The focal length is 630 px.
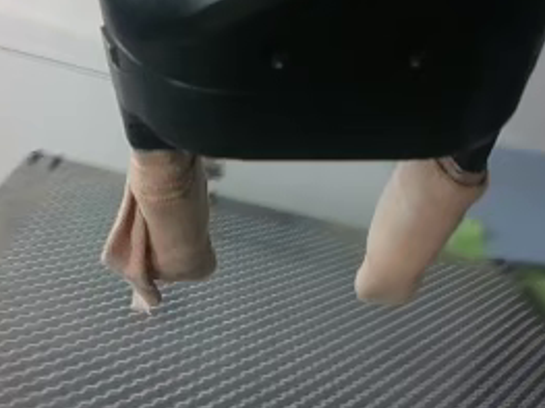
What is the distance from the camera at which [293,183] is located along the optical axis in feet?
4.283

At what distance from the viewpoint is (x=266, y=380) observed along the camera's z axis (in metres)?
0.608

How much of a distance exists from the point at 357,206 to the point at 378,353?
617 mm

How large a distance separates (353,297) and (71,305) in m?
0.360

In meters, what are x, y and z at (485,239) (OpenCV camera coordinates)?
(0.377, 0.062, 1.122)

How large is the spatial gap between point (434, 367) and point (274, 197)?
61.0 centimetres

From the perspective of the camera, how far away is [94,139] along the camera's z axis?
4.667ft

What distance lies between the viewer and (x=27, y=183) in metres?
0.846

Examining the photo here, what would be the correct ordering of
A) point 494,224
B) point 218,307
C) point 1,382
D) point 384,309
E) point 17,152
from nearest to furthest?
point 1,382 → point 218,307 → point 384,309 → point 494,224 → point 17,152

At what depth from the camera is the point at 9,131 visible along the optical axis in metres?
1.401

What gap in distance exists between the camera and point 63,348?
0.563m

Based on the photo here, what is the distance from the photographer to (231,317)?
2.262 feet

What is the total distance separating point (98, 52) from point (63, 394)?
102.3cm

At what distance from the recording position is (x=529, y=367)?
30.60 inches

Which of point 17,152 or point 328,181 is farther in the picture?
point 17,152

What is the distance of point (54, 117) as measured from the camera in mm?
1395

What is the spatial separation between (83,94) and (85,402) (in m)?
0.992

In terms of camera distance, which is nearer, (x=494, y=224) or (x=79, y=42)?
(x=494, y=224)

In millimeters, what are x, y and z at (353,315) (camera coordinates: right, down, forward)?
(99, 137, 770)

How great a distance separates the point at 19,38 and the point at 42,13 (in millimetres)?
73

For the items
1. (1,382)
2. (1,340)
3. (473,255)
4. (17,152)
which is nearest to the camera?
(1,382)

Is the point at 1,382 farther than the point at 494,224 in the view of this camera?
No

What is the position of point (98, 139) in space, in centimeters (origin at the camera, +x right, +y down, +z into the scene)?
(-39.5, -14.6, 142.3)
